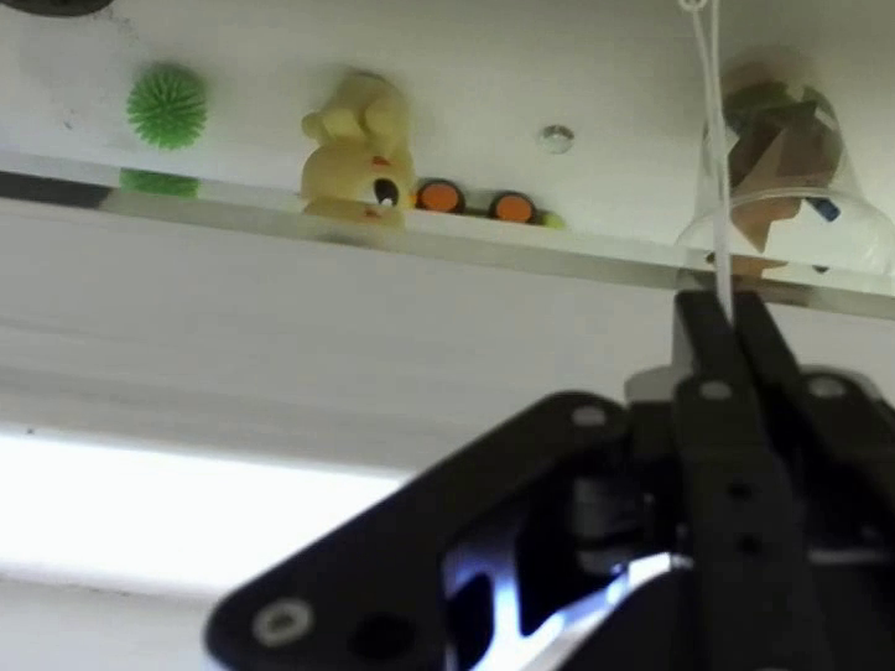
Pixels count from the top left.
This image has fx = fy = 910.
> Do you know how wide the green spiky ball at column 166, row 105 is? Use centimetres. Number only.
3.9
